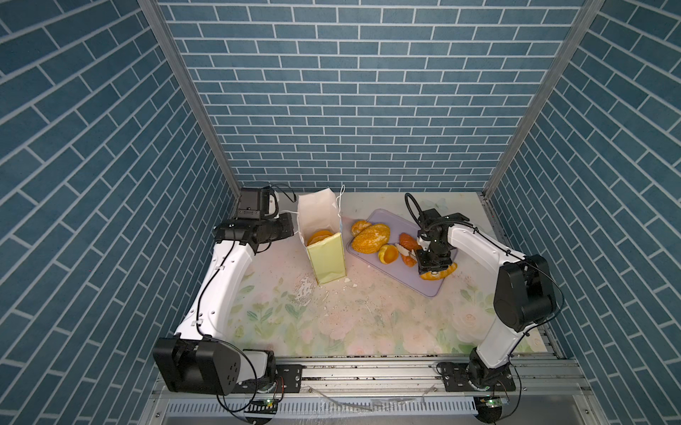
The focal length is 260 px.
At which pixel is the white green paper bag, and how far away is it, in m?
(319, 210), 0.932 m
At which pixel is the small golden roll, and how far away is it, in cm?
(357, 227), 104.3 cm
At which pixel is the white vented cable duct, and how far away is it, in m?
(290, 408), 0.712 m
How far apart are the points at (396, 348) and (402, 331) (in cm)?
5.7
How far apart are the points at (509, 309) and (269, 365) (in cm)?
57.3
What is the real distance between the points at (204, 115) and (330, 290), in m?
0.79
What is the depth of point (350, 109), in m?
0.96
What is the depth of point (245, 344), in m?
0.82
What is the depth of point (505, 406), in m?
0.70
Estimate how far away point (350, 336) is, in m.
0.83
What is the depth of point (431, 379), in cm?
76.6
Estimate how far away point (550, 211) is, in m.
0.89
